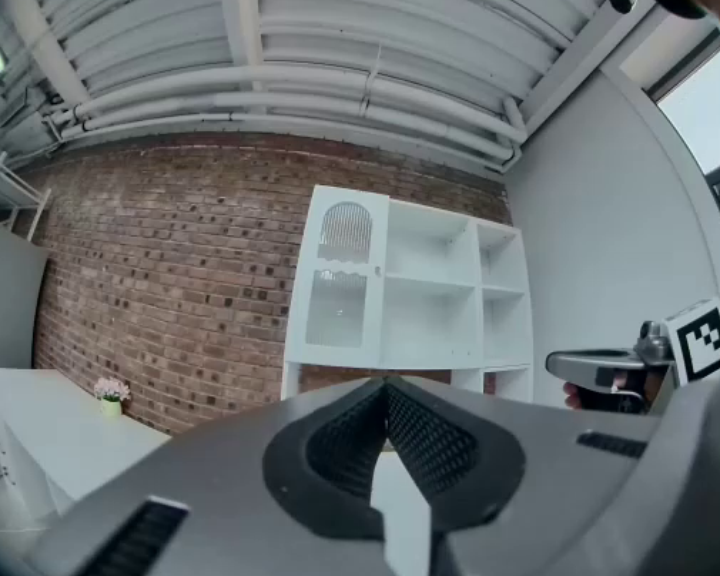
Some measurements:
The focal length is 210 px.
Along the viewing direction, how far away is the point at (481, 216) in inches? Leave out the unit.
48.4

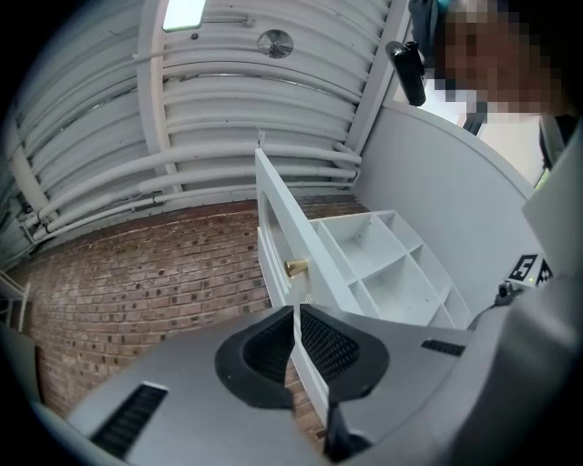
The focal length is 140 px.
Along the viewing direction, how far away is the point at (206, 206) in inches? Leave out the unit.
38.6

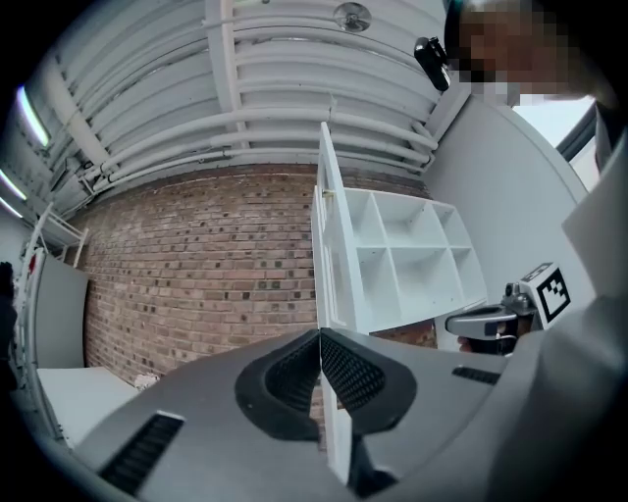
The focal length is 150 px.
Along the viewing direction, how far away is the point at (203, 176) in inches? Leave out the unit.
39.9

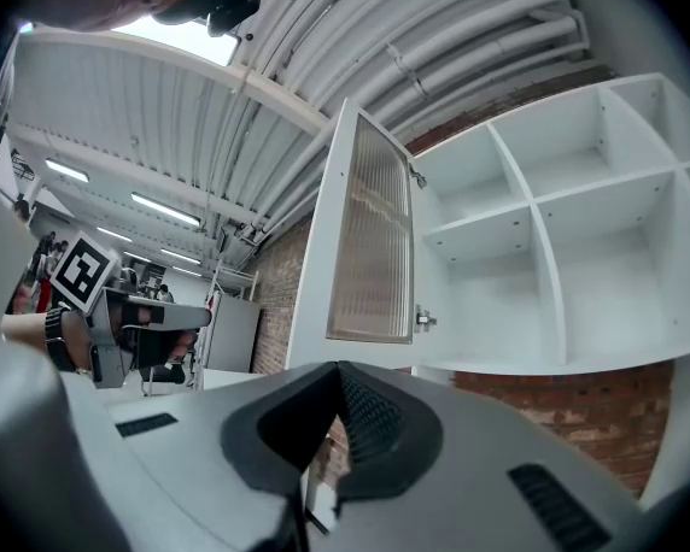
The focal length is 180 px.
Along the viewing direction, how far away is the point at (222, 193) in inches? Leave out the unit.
86.5

